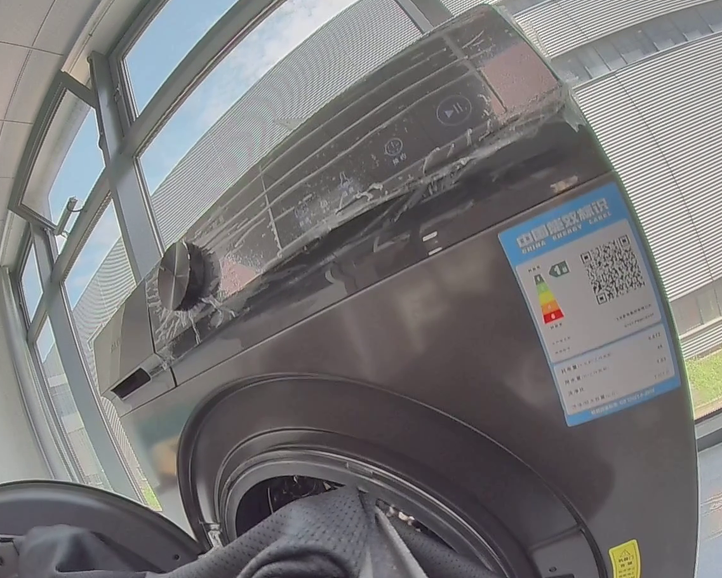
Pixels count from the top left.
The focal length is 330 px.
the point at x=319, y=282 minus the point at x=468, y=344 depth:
3.2 centimeters.
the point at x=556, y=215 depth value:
15.0 centimeters.
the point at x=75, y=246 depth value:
183.9 centimeters.
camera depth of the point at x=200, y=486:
31.3 centimeters.
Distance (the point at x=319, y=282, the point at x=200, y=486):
30.0 centimeters.
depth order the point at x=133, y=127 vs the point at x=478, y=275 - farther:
The point at x=133, y=127.
